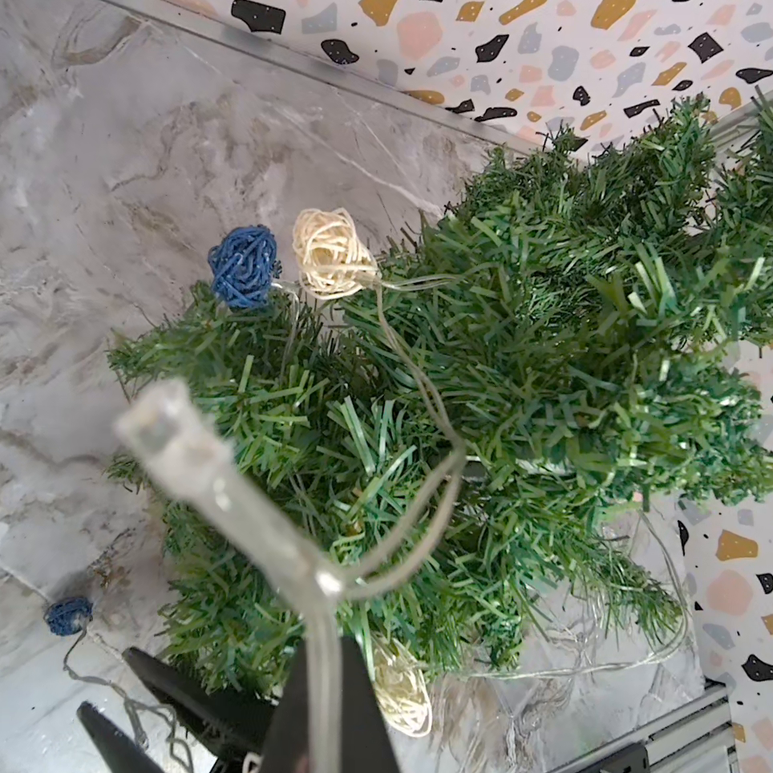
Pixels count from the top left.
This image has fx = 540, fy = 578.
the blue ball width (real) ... 2.4 cm
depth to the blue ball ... 19.5 cm
